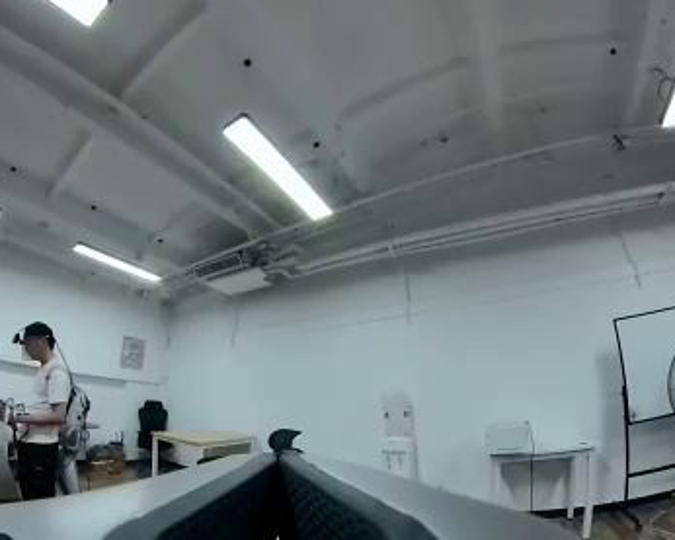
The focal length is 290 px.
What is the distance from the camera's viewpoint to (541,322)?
2.69 metres

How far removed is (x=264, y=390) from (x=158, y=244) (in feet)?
8.53

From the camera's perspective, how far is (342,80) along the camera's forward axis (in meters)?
2.44

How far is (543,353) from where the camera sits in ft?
8.45

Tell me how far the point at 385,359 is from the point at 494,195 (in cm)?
223.1

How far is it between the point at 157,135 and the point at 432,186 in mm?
2971

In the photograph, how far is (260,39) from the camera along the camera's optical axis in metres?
1.99

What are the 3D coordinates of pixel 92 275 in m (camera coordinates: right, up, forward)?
(-3.878, 0.012, 3.756)

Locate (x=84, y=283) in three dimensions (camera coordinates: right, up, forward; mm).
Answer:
(-3926, -107, 3617)

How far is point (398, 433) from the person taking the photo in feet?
8.75

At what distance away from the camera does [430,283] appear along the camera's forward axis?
331.4cm

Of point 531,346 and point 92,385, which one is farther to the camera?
point 92,385

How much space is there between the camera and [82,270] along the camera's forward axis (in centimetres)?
355.5

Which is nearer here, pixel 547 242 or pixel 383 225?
pixel 547 242

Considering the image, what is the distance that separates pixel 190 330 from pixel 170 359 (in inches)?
27.84

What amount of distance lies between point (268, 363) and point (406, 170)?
3004mm

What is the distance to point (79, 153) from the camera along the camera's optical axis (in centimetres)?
218.5

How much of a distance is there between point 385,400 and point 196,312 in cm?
357.0

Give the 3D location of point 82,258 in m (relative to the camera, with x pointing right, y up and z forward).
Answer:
(-3.702, 0.285, 3.397)

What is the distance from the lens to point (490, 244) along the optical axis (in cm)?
320.4

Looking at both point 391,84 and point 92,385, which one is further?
point 92,385
